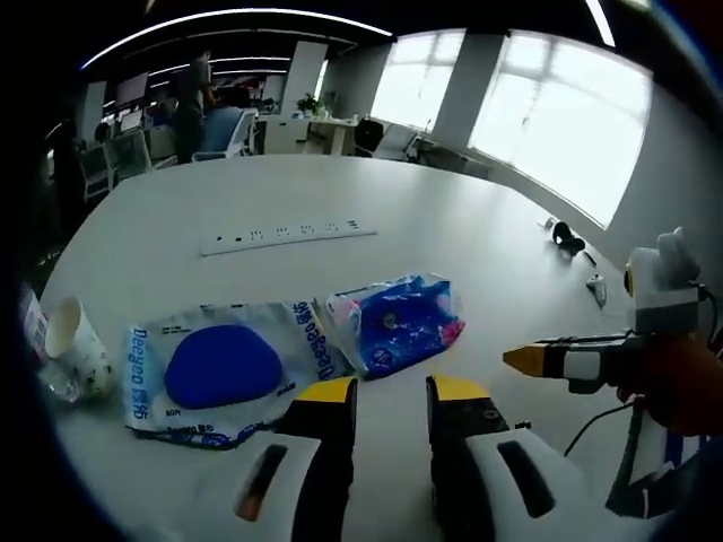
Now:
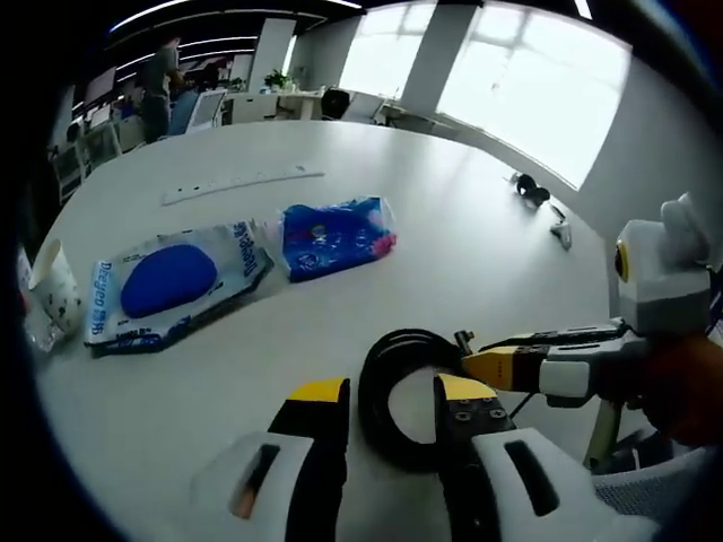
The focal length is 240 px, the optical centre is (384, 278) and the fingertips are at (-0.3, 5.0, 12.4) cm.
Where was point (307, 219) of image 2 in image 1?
[378, 308]
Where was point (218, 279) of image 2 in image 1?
[286, 376]
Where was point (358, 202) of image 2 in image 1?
[426, 284]
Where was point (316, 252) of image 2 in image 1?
[390, 347]
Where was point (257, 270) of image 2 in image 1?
[335, 374]
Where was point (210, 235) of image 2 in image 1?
[265, 313]
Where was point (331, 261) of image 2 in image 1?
[405, 356]
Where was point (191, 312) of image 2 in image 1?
[263, 417]
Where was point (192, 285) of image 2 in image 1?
[256, 381]
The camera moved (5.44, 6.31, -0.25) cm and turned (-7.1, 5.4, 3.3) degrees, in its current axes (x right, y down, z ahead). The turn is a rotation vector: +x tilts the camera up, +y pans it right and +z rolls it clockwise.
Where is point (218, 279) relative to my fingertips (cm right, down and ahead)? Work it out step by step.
In image 1: (286, 376)
Lens distortion: too large to triangulate
Estimated depth ≈ 17.7 cm
Right of the camera ≈ -14.8 cm
Down from the camera ≈ 0.1 cm
From the fingertips = (right, down, depth) - fingertips = (-14.8, 0.1, 17.7) - (-0.3, 5.0, 12.4) = (-14.5, -4.9, 5.3) cm
Between the fingers? no
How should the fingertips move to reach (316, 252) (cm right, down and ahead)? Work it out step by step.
In image 1: (390, 347)
Lens distortion: small
Without the rotation = (390, 347) rotated by (7.1, -5.4, -3.3) degrees = (371, 316)
Parallax in y = 316 - 252 = 64 px
Pixels from centre = 316 - 278 = 38 px
Depth = (focal length · move down - pixels from centre · move ahead) / parallax = (240 · 6.31 - 38 · (-0.25)) / 64 = (1514.4 - (-9.5)) / 64 = 1523.9 / 64 = 23.8 cm
Right of the camera ≈ -6.9 cm
Down from the camera ≈ -2.6 cm
From the fingertips = (right, down, depth) - fingertips = (-6.9, -2.6, 23.8) - (-0.3, 5.0, 12.4) = (-6.6, -7.6, 11.4) cm
Between the fingers? no
